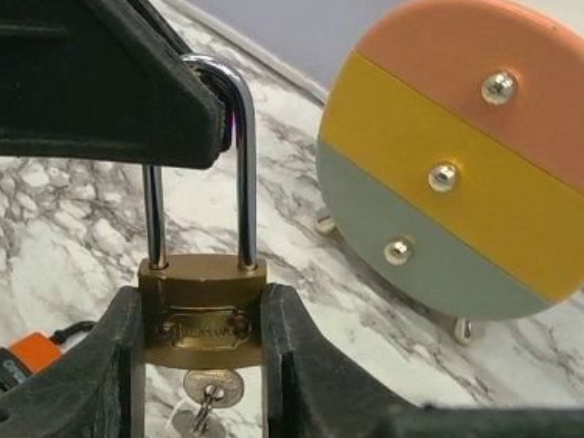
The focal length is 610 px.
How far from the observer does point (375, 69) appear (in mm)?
453

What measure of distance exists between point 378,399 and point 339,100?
420mm

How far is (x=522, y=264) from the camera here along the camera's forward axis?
0.441 m

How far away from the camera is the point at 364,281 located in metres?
0.540

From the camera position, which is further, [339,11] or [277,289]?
[339,11]

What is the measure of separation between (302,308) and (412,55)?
345 mm

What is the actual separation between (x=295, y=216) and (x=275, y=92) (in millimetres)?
215

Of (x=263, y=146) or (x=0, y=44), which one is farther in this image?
(x=263, y=146)

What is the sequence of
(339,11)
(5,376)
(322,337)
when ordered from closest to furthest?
(322,337)
(5,376)
(339,11)

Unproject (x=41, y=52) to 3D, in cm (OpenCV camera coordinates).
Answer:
(-4.9, -3.3, 11.5)

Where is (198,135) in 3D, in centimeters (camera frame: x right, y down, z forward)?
(-1.9, -1.6, 11.9)

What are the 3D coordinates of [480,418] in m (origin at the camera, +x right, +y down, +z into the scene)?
(0.010, 0.011, 0.035)

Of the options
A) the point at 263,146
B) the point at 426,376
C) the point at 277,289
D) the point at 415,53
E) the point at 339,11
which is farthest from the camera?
the point at 339,11

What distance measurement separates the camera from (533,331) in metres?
0.558

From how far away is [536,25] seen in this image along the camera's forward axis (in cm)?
37.9

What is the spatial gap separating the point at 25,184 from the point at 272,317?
450 millimetres

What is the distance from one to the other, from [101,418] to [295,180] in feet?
1.788

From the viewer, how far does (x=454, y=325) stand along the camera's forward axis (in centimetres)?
52.1

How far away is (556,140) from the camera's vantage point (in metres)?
0.395

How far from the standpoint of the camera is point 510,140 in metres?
0.412

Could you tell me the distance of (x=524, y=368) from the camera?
522 mm

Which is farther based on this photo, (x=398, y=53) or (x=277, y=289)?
(x=398, y=53)

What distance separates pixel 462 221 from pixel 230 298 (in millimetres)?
342
